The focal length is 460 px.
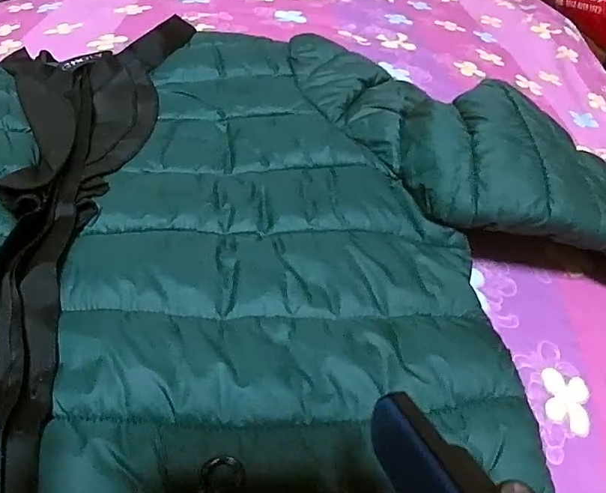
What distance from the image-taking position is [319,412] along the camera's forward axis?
0.527 feet

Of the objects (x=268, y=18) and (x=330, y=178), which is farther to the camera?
(x=268, y=18)

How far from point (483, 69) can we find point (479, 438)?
1.433ft

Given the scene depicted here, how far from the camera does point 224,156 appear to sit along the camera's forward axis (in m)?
0.259

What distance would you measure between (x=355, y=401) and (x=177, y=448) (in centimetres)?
6.7

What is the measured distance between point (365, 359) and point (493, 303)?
0.350 ft

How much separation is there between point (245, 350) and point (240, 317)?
17 millimetres

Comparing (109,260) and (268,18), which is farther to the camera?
(268,18)

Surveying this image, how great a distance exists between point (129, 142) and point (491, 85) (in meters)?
0.253

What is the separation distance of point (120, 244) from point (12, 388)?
0.083m

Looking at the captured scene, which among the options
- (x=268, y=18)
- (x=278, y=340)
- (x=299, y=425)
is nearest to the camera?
(x=299, y=425)

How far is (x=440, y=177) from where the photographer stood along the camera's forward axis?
0.237 metres

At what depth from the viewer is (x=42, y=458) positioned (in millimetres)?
123

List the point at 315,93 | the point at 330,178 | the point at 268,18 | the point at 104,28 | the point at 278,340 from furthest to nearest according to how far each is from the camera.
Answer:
the point at 268,18
the point at 104,28
the point at 315,93
the point at 330,178
the point at 278,340

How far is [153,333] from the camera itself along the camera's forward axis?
0.168 m

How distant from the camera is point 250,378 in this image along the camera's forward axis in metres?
0.164

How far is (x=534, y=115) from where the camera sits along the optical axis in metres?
0.281

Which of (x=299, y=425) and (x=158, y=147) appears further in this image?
(x=158, y=147)

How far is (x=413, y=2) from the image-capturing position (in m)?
0.616

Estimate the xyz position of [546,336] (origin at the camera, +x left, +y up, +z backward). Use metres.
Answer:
(-0.143, -0.047, -0.234)

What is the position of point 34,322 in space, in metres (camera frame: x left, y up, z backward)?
(0.106, -0.031, -0.158)

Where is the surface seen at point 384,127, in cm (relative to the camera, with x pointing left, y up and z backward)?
(-5.1, 7.0, -26.7)

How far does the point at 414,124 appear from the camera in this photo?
0.259 m
